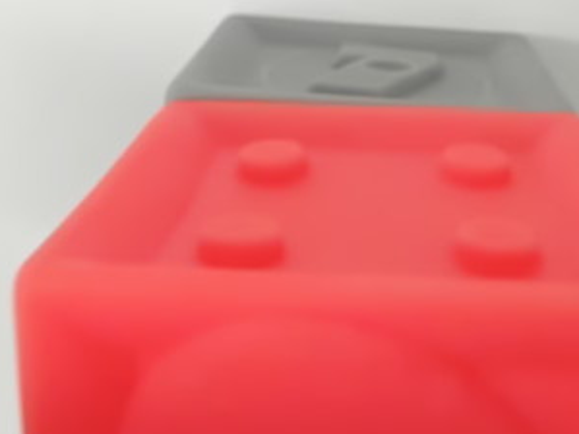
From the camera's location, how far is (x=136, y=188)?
9.6 cm

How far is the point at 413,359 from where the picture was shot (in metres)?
0.078

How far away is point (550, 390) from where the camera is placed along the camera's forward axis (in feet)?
0.257

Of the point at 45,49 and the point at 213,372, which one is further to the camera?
the point at 45,49

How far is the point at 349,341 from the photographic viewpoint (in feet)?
0.257

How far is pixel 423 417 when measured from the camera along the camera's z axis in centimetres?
8.0

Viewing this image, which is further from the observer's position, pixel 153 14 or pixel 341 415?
pixel 153 14

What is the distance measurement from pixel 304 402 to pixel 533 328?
0.019 m

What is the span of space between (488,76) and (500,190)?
5.6 cm

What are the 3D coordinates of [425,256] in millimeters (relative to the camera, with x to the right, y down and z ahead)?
(12, 4, 86)

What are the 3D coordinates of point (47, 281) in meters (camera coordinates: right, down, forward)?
(-0.019, 0.005, 0.080)

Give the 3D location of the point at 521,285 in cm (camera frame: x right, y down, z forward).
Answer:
(1.9, 0.6, 7.8)

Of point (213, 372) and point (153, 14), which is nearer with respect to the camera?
point (213, 372)

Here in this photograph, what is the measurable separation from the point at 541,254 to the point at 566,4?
0.314ft

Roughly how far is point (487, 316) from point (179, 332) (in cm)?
2.4

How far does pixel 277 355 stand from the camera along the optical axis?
0.260 ft

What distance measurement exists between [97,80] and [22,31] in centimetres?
1.6

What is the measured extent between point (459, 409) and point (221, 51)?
0.283ft

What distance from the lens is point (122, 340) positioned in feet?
0.263

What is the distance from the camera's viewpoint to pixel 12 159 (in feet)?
0.622

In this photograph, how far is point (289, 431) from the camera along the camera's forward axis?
3.21 inches
